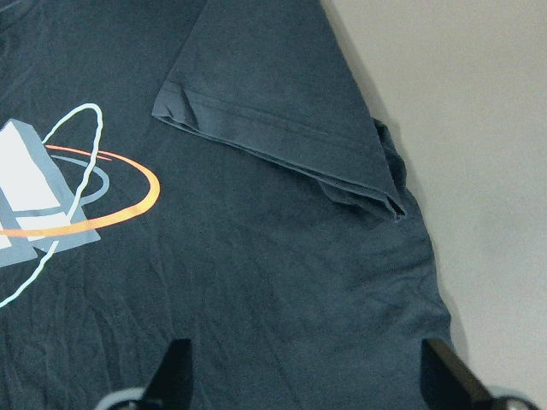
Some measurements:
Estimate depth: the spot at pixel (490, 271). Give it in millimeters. Roughly 218 millimeters
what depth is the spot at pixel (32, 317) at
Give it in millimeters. Roughly 275 millimeters
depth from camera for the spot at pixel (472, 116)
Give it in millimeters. Roughly 232 millimeters
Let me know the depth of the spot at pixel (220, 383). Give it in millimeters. Roughly 237 millimeters
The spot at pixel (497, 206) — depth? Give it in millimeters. Roughly 221 millimeters
